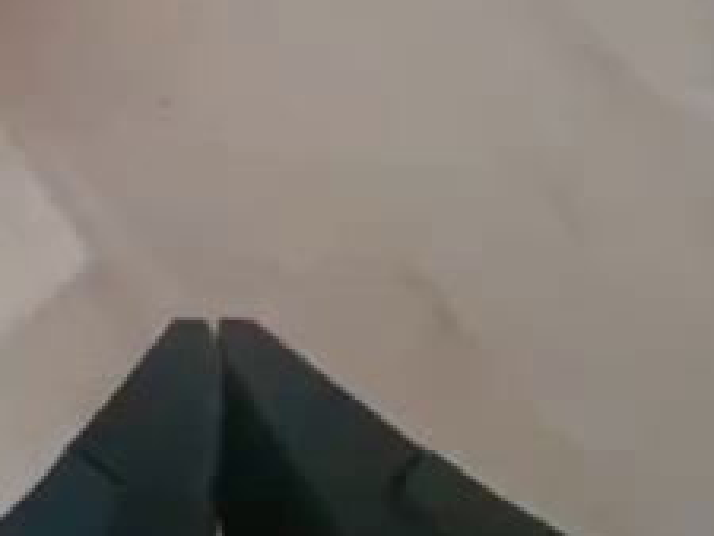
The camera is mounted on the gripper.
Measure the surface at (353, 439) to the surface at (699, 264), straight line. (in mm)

It's about 113 millimeters.

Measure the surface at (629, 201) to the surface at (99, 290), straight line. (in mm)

It's about 94 millimeters.

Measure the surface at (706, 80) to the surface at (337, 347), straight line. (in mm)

It's about 74 millimeters.

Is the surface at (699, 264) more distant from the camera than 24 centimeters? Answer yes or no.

No

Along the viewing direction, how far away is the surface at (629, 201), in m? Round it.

It's roughly 0.18 meters from the lens.

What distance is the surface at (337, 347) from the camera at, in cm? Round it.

19 centimeters.

